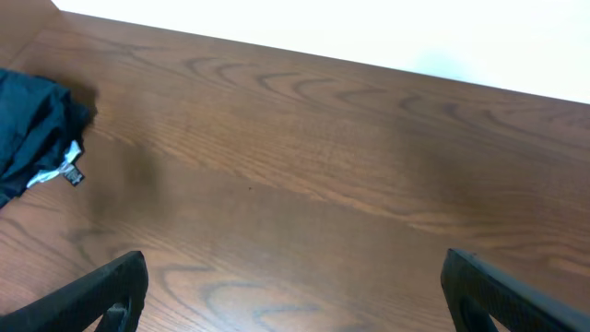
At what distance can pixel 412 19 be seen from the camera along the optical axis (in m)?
0.570

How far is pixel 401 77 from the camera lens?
678 mm

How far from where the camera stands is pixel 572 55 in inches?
20.92

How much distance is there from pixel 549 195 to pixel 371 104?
368 millimetres

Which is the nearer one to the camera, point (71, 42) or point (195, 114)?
point (195, 114)

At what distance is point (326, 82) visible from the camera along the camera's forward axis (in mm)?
694

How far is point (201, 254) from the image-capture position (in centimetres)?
55.6

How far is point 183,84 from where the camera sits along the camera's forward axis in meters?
0.736

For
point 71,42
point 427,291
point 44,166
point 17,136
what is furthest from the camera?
point 71,42

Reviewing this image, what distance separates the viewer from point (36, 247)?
594mm

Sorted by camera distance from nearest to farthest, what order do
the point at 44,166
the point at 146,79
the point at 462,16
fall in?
the point at 462,16, the point at 44,166, the point at 146,79

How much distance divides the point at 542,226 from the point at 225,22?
788 millimetres

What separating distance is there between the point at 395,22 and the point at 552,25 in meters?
0.253

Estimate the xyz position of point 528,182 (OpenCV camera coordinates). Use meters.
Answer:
(0.438, 0.033, 0.549)

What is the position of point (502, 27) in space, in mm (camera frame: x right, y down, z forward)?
(375, -244, 527)

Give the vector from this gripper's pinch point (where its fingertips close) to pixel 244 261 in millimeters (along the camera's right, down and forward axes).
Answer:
(-86, 141, 448)

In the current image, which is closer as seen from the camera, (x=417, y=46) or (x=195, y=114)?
(x=417, y=46)

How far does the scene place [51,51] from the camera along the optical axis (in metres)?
0.837

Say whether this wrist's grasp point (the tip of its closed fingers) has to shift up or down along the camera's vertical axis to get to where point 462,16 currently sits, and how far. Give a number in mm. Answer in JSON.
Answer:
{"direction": "up", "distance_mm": 302}

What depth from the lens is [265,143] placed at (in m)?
0.642

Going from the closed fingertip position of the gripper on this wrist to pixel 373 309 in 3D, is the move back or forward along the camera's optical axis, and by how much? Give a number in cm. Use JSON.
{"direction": "forward", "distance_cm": 39.3}

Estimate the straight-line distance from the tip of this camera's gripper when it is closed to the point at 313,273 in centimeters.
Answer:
45.6

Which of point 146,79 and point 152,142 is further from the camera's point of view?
point 146,79

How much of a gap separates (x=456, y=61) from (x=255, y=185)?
19.30 inches

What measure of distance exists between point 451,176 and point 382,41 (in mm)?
316

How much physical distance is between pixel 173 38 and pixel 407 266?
2.592 ft

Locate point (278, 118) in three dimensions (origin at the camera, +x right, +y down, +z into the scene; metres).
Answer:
(-0.029, -0.102, 0.665)
